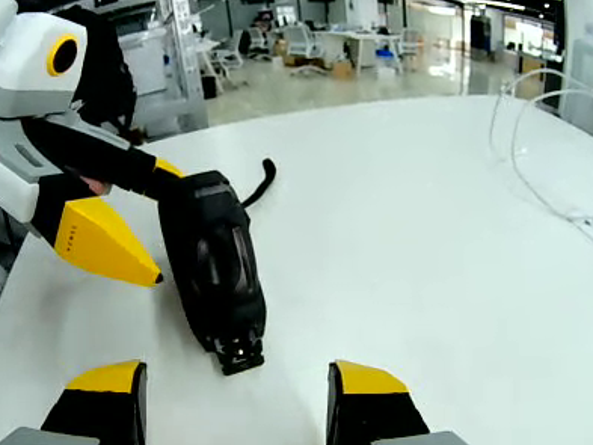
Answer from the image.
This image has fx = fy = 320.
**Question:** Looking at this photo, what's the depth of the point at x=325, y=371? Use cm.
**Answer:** Approximately 17.1 cm

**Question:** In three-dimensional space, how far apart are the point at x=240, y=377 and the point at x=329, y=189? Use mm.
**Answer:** Approximately 218 mm

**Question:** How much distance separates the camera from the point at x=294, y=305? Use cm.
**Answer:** Approximately 21.3 cm

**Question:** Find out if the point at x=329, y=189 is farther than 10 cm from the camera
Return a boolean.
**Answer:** True

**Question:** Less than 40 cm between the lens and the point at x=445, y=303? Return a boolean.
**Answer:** True

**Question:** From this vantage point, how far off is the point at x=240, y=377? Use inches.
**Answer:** Approximately 6.6 in

